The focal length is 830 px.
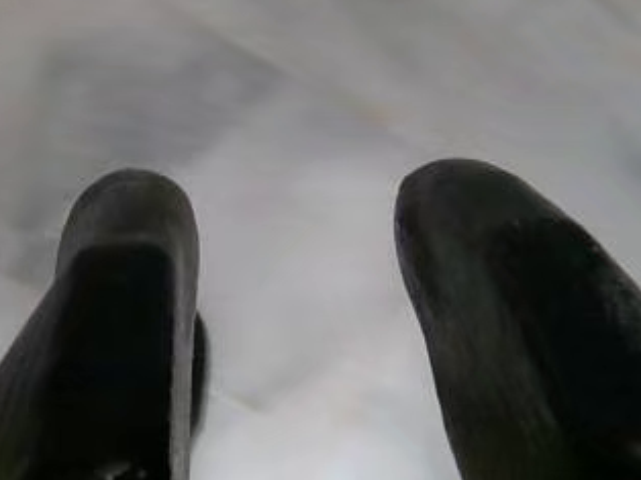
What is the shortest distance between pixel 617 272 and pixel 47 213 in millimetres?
590

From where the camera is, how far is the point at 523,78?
0.685 m

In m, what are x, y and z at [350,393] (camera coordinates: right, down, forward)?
(0.020, 0.118, 0.657)

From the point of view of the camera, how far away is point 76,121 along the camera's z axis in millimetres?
617

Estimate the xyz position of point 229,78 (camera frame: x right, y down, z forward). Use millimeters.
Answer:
(-73, -128, 639)

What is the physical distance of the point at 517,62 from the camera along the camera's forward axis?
26.97 inches

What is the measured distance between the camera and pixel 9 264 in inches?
24.03

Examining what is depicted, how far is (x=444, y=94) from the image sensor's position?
670mm

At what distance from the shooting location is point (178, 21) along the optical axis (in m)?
0.632

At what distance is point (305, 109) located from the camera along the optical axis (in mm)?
649

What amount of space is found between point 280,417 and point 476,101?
296 millimetres

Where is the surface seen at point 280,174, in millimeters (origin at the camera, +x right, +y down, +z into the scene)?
(-33, -52, 647)

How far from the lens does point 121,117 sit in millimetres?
623

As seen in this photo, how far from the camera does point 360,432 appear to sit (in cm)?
65.9
